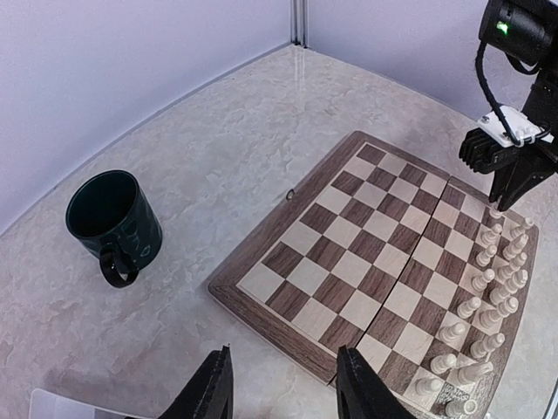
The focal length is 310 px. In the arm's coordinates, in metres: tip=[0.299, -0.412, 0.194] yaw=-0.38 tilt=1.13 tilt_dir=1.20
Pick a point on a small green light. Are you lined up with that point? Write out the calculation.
Small green light: at (502, 26)
Spot straight below the gripper: (291, 398)
Gap right in the image ~ 0.193 m
Gap up in the image ~ 0.212 m
Image right, in the arm's axes = (cos(yaw), sin(yaw)) = (cos(-0.38), sin(-0.38)) = (0.929, -0.371)
Image up, in the arm's axes = (-sin(yaw), cos(yaw)) = (0.371, 0.929)
Move = gap right * image right + gap up * image up = 0.193 * (0.929, -0.371) + 0.212 * (0.371, 0.929) = (0.258, 0.125) m
Goal = tip + move = (0.299, -0.412) + (0.258, 0.125) = (0.557, -0.287) m
Length of the move = sqrt(0.258**2 + 0.125**2) = 0.287 m
Lined up (within 0.02 m)? 0.287 >= 0.02, so no
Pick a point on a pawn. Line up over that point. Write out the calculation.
Pawn: at (466, 309)
Spot straight below the gripper: (291, 398)
Gap right in the image ~ 0.165 m
Gap up in the image ~ 0.056 m
Image right, in the arm's axes = (cos(yaw), sin(yaw)) = (cos(-0.38), sin(-0.38)) = (0.929, -0.371)
Image up, in the arm's axes = (-sin(yaw), cos(yaw)) = (0.371, 0.929)
Move = gap right * image right + gap up * image up = 0.165 * (0.929, -0.371) + 0.056 * (0.371, 0.929) = (0.174, -0.009) m
Goal = tip + move = (0.299, -0.412) + (0.174, -0.009) = (0.473, -0.421) m
Length of the move = sqrt(0.174**2 + (-0.009)**2) = 0.174 m
Lined up before the move (within 0.02 m)? 0.174 >= 0.02, so no
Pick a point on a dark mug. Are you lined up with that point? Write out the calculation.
Dark mug: at (109, 198)
Spot straight below the gripper: (291, 398)
Gap right in the image ~ -0.199 m
Gap up in the image ~ 0.191 m
Image right, in the arm's axes = (cos(yaw), sin(yaw)) = (cos(-0.38), sin(-0.38)) = (0.929, -0.371)
Image up, in the arm's axes = (-sin(yaw), cos(yaw)) = (0.371, 0.929)
Move = gap right * image right + gap up * image up = -0.199 * (0.929, -0.371) + 0.191 * (0.371, 0.929) = (-0.114, 0.251) m
Goal = tip + move = (0.299, -0.412) + (-0.114, 0.251) = (0.185, -0.161) m
Length of the move = sqrt((-0.114)**2 + 0.251**2) = 0.276 m
Lined up (within 0.02 m)? 0.276 >= 0.02, so no
